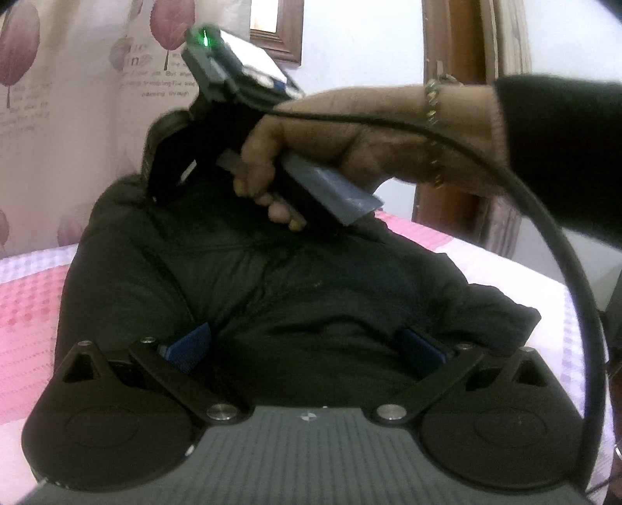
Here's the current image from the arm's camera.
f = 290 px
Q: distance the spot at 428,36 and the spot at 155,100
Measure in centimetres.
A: 88.3 centimetres
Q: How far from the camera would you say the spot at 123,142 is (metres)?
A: That's 0.373 metres.
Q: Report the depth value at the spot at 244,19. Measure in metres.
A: The camera is 0.402 metres from the spot at 244,19.
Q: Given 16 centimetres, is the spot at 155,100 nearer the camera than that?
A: no
